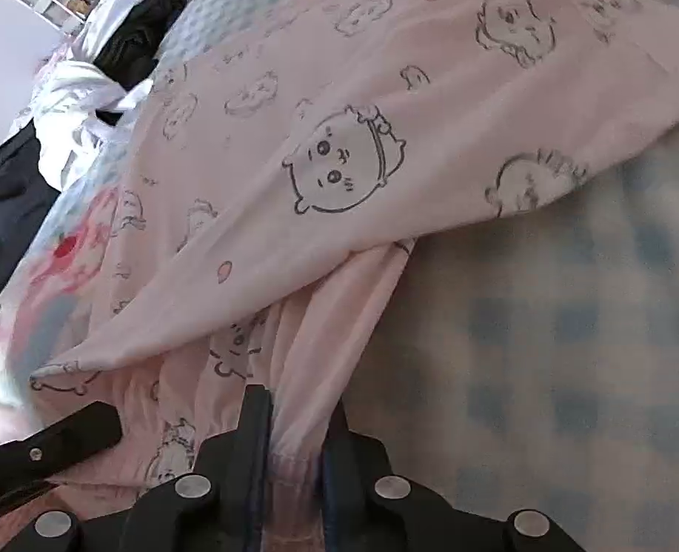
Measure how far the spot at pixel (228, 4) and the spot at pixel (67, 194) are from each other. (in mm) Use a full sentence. The direct distance between the spot at pixel (228, 4) and the spot at pixel (67, 194) works out to 275 millimeters.
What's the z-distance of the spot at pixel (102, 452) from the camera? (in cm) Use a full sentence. From the viewpoint of this photo, the spot at pixel (102, 452) is 16.1 centimeters away.
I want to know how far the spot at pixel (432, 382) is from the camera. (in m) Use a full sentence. The range from the camera to the spot at pixel (432, 382) is 0.131 meters.
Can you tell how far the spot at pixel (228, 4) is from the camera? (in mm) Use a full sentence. In this image, the depth of the spot at pixel (228, 4) is roughly 431 millimeters.
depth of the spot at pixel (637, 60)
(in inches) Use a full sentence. The distance from the camera to the spot at pixel (637, 60) is 4.9 inches.
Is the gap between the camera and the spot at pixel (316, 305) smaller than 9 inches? yes
